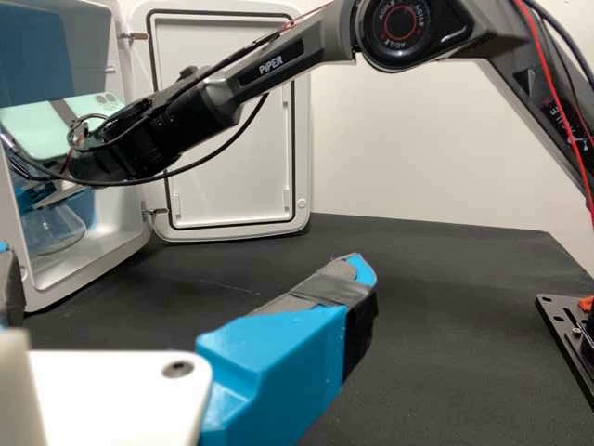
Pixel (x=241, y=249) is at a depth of 67 cm.
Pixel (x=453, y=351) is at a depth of 42 cm.
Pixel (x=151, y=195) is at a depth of 66 cm.
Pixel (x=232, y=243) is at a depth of 69 cm.
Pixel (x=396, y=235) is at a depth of 73 cm.
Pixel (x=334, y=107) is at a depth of 78 cm.
